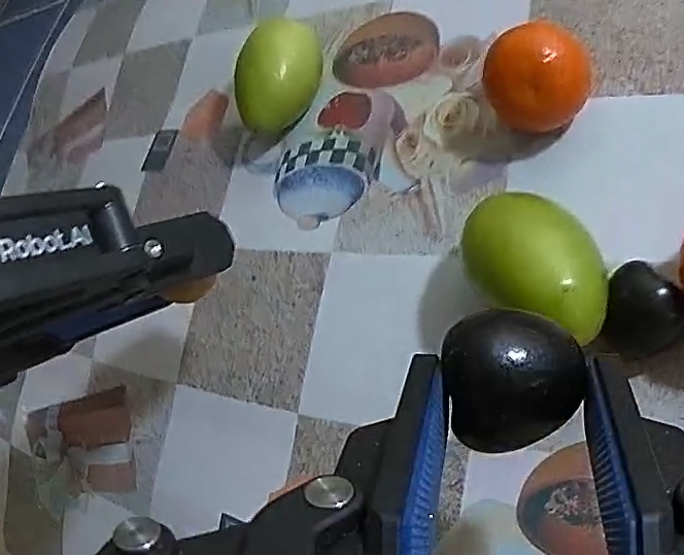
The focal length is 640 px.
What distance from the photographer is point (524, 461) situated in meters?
0.179

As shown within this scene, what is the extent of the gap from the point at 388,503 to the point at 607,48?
0.193m

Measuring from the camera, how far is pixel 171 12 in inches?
14.44

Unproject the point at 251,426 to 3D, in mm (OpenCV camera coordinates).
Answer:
(-36, 57, 237)

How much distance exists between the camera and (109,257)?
0.121 m

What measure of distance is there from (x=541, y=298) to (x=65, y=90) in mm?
388

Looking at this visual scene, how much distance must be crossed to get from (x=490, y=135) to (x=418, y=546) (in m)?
0.174

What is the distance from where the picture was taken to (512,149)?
0.215 m

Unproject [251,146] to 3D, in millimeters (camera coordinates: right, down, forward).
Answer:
(-43, -59, 287)

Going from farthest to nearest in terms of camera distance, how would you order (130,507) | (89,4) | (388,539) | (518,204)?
(89,4), (130,507), (518,204), (388,539)

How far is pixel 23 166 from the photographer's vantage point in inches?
16.45

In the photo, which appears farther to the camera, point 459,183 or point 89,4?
point 89,4

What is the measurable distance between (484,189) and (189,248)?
10.4 centimetres

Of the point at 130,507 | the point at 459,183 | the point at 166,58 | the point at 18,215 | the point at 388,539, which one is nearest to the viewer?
the point at 388,539

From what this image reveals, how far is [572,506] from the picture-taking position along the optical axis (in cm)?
16.7

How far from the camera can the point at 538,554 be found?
16.7 centimetres

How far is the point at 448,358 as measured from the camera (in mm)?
118

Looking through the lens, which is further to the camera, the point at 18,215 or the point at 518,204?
the point at 518,204

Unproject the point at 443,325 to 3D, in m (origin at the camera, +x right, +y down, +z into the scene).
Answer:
(0.033, 0.016, 0.208)

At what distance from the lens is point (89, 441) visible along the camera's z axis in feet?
0.939

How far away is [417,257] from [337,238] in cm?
3.7

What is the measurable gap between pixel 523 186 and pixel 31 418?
0.939ft

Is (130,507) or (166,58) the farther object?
(166,58)
